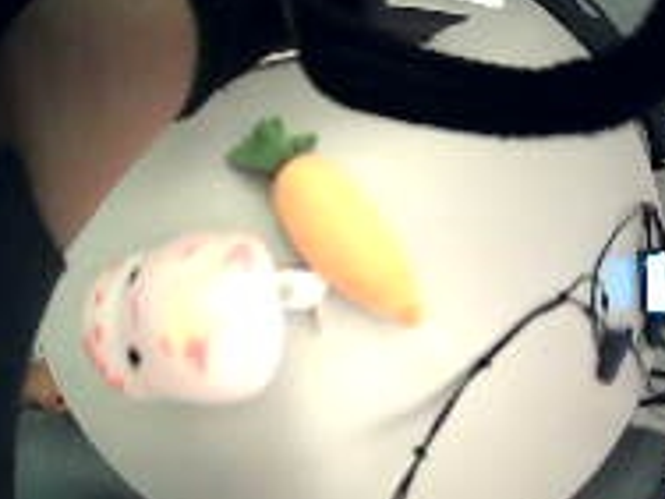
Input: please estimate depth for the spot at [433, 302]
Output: 10.3 inches.
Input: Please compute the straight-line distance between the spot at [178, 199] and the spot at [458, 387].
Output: 13.0 inches.
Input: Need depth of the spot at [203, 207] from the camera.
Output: 9.9 inches.
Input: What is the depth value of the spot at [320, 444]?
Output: 8.7 inches.
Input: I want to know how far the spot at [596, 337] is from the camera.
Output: 11.4 inches.
